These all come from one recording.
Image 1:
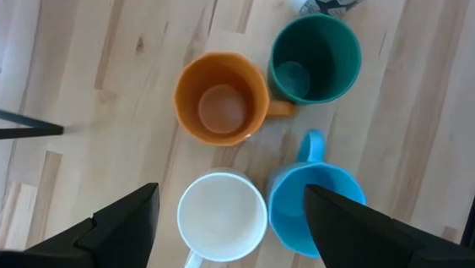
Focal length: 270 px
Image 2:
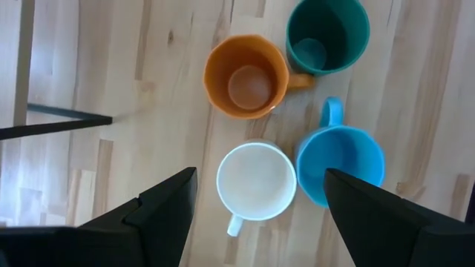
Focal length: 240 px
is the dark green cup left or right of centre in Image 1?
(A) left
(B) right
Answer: B
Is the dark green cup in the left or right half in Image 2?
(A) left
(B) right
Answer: B
